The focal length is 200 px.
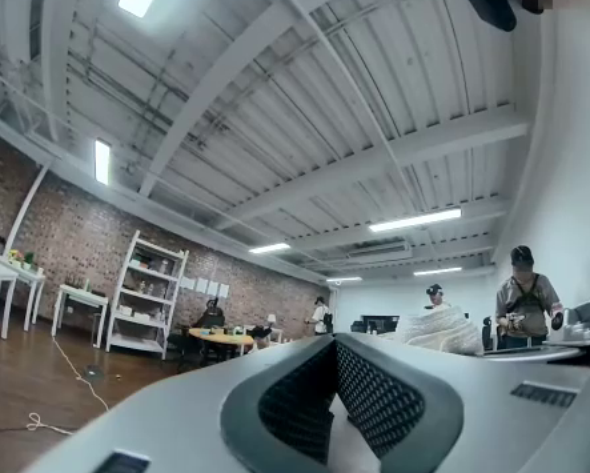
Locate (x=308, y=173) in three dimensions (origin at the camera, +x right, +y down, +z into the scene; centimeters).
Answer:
(16.7, -86.3, 269.1)

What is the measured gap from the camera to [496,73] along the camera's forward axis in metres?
0.87

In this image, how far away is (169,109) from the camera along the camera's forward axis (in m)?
2.01

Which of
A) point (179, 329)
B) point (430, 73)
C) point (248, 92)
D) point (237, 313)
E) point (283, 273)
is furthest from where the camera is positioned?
point (283, 273)

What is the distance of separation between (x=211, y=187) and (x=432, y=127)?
346.9 centimetres

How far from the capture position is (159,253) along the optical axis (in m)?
3.65

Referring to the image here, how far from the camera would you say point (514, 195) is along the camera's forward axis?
1.77 meters

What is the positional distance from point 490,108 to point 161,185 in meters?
5.14

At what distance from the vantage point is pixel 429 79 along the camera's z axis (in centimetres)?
119.6

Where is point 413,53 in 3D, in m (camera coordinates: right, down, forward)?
(0.869, -1.480, 1.068)

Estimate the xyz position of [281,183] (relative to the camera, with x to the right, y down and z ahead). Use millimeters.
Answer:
(-217, -815, 3051)

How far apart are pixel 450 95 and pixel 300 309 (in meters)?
6.62

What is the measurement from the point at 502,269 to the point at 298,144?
17.431 ft

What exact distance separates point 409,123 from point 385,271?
454.8 centimetres

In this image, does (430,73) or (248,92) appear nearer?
(430,73)

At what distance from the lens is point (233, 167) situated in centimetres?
287.9

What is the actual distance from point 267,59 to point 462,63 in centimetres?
166.5

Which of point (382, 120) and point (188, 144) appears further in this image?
point (188, 144)

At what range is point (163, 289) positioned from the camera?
3757 mm

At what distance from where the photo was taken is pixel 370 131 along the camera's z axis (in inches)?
73.88

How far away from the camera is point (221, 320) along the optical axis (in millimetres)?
3981

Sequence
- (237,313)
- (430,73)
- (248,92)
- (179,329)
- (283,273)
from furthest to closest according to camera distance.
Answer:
(283,273) → (237,313) → (179,329) → (248,92) → (430,73)
